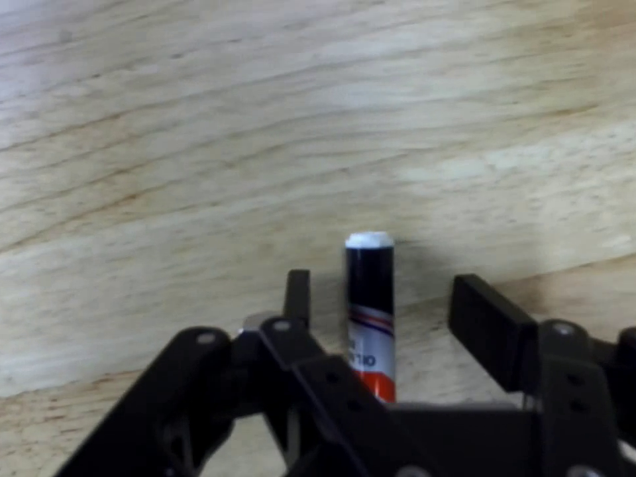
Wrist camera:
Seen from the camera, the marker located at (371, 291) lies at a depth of 16.1 cm.
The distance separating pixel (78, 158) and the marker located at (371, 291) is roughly 11.1 cm.
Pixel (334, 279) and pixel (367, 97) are 6.3 cm apart.
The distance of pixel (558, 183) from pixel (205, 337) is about 12.8 cm.
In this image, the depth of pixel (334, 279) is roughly 17.0 cm.
